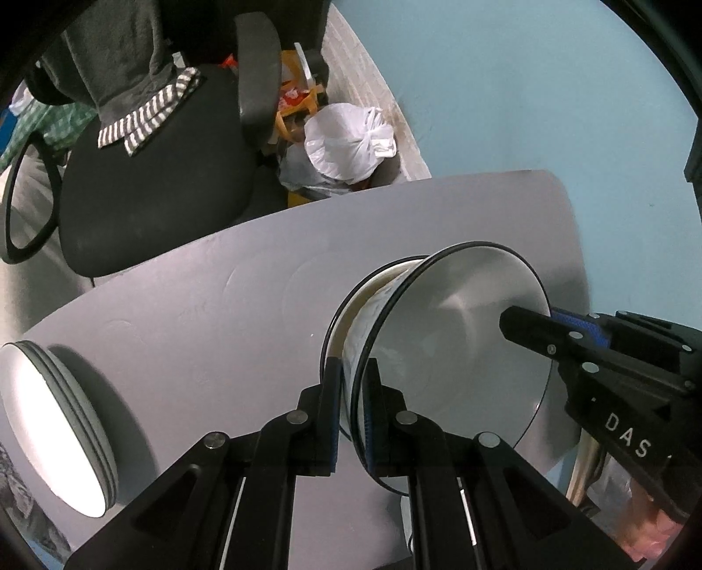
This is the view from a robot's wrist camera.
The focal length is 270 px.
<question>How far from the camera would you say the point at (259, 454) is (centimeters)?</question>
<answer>roughly 6.2 cm</answer>
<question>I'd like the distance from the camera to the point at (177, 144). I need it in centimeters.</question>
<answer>roughly 34.1 cm</answer>
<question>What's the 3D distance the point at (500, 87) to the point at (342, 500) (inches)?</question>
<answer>roughly 19.9 in</answer>
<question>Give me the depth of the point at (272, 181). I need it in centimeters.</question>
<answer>roughly 60.1 cm</answer>
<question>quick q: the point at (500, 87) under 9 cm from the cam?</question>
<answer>nope</answer>
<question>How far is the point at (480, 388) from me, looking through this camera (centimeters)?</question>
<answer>roughly 13.7 cm</answer>
